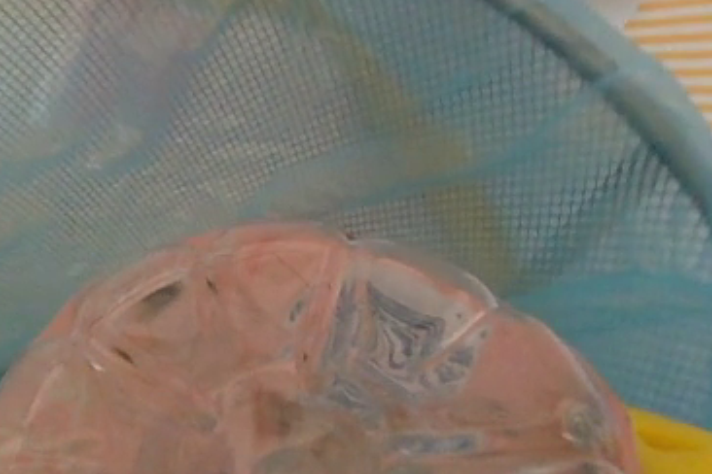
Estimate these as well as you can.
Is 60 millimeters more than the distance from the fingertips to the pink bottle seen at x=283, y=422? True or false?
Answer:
true
